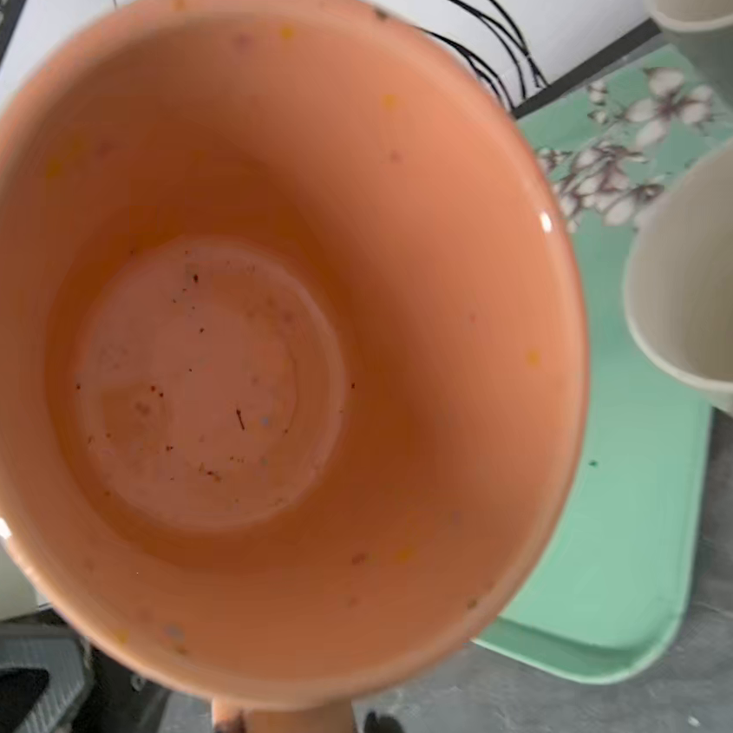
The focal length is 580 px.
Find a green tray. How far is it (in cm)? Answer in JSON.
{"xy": [616, 531], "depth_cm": 27.4}
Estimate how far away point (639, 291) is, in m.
0.192
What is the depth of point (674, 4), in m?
0.220
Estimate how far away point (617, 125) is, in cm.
33.9
